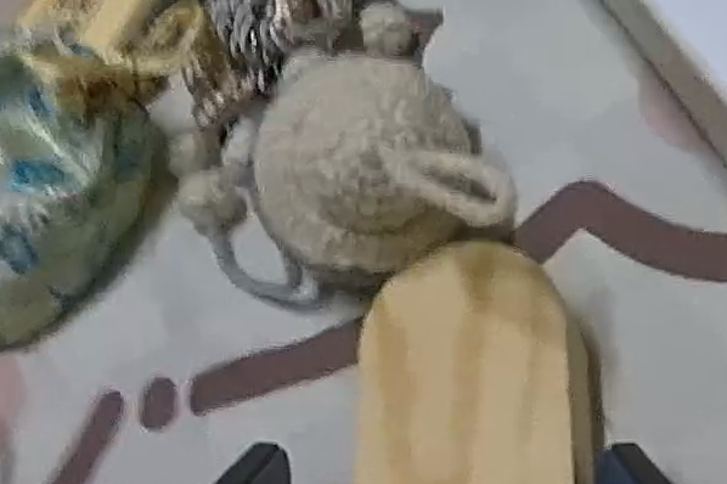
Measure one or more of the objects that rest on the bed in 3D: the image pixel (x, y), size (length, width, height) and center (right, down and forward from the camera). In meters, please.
1. beige crocheted toy: [359, 165]; [0.092, 0.074, 0.050]; [-0.014, -0.017, 0.206] m

